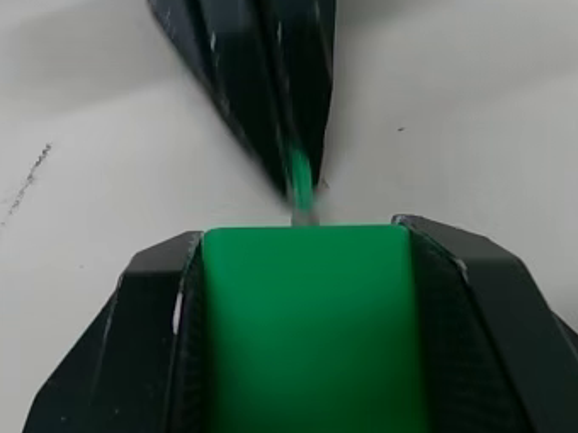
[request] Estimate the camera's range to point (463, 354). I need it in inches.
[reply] 2.8 inches.
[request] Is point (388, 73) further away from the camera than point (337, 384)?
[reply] Yep.
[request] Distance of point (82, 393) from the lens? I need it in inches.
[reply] 2.5 inches.
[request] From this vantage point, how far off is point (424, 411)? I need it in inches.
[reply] 3.2 inches.
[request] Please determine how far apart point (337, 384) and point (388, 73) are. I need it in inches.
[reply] 2.8 inches.
